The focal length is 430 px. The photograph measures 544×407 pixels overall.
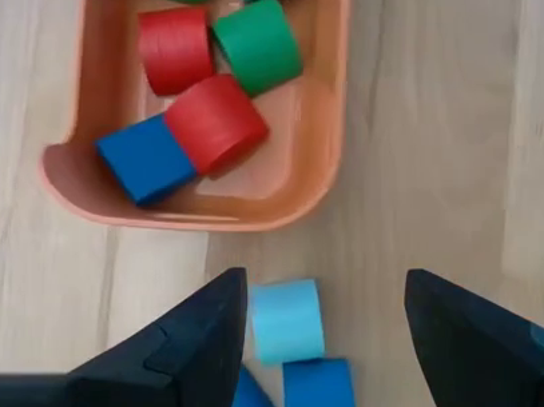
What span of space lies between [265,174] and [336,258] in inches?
2.05

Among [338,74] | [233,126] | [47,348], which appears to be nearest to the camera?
[338,74]

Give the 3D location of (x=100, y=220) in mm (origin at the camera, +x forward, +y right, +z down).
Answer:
(145, -57, 6)

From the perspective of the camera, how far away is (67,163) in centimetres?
15.7

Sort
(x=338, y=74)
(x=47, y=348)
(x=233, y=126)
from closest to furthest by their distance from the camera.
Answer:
(x=338, y=74)
(x=233, y=126)
(x=47, y=348)

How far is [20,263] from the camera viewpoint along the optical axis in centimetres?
20.3

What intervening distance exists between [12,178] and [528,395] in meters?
0.221

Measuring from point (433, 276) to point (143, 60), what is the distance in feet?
0.502

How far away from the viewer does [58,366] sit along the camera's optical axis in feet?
0.654

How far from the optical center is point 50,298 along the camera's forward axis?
20.2cm

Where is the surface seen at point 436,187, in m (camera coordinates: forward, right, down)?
(0.208, 0.080, -0.008)

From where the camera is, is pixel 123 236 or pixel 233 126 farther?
pixel 123 236

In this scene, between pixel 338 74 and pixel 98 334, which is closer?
pixel 338 74

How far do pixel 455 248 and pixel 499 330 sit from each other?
0.473 feet

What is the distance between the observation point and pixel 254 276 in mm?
204

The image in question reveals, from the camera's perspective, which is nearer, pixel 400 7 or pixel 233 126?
pixel 233 126

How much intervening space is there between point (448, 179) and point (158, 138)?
0.448 ft

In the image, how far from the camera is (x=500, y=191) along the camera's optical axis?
0.208 m

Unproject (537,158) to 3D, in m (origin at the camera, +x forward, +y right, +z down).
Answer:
(0.210, 0.132, -0.023)

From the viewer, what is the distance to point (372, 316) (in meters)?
0.202

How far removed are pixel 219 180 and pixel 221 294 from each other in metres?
0.121

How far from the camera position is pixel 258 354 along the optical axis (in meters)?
0.187

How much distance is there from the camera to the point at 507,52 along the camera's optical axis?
0.702ft
